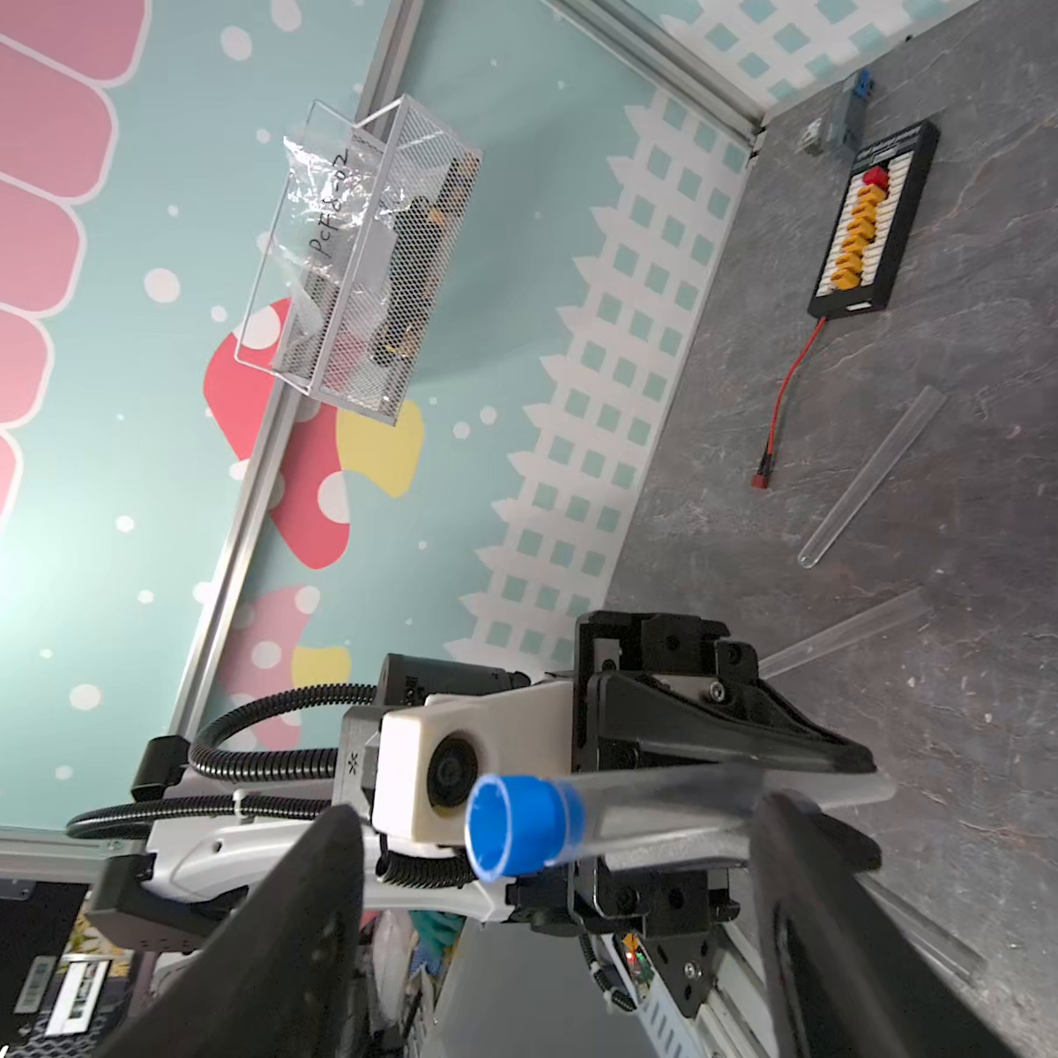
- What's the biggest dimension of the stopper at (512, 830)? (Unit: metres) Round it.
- 0.02 m
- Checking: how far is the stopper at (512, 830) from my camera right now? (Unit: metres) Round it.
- 0.11 m
